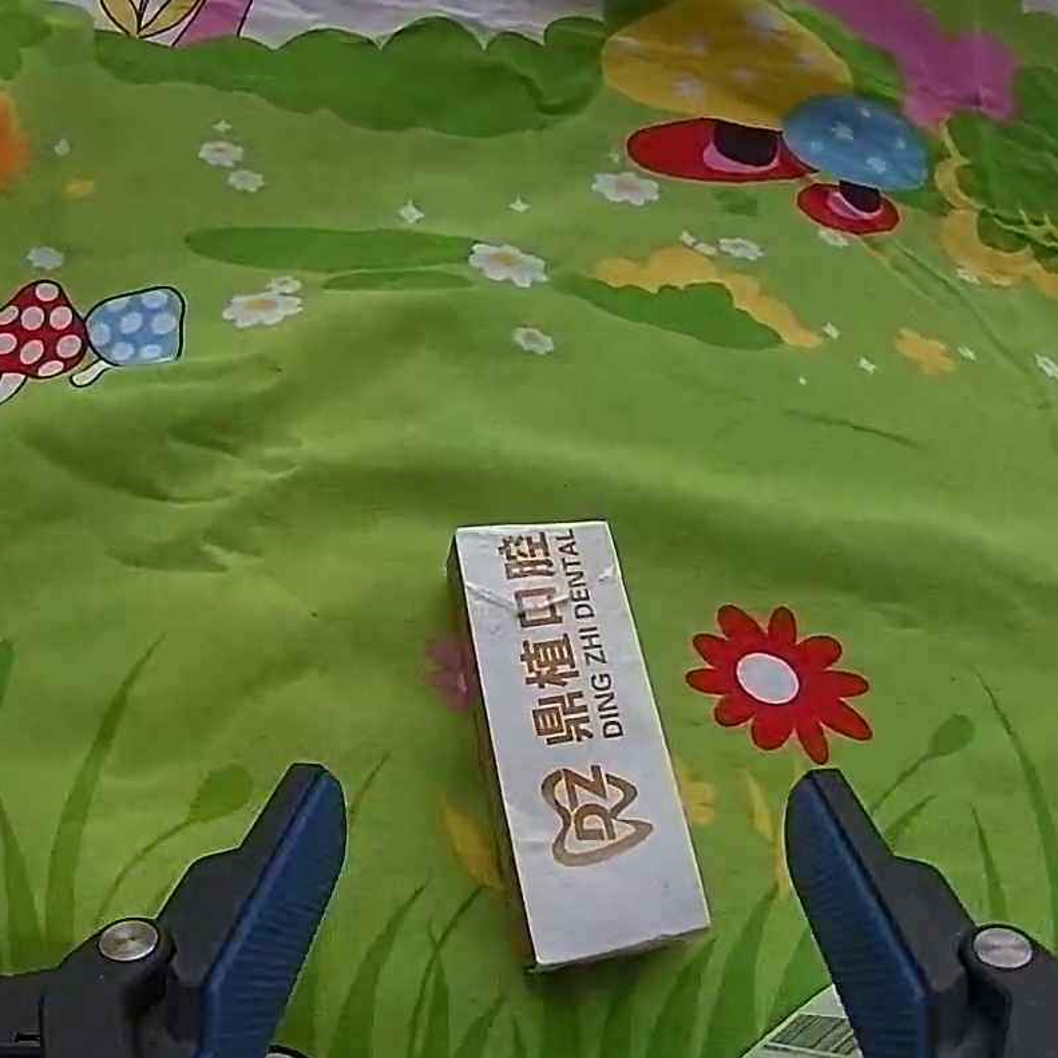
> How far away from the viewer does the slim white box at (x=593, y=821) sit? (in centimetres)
about 12.9 cm
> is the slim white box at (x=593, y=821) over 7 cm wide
no
